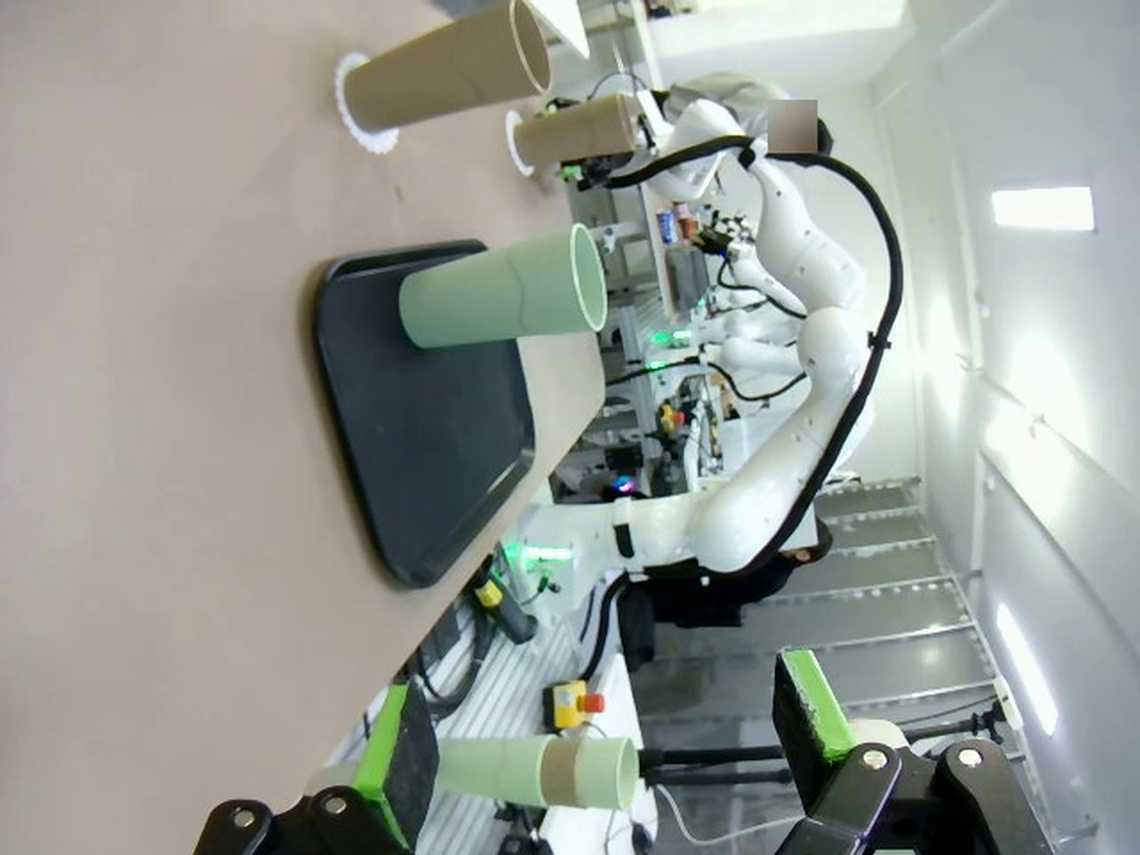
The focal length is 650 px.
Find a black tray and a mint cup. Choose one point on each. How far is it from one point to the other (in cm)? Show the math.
Black tray: pixel (430, 447), depth ~ 54.9 cm
Mint cup: pixel (508, 294), depth ~ 48.6 cm
Gap across the image ~ 13.8 cm
Depth gap = 54.9 - 48.6 = 6.3 cm
Total distance = sqrt(gap across the image**2 + depth gap**2) = sqrt(13.8**2 + 6.3**2) = 15.2 cm
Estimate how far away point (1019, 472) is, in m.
3.006
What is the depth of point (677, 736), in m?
3.644
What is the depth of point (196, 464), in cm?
31.1
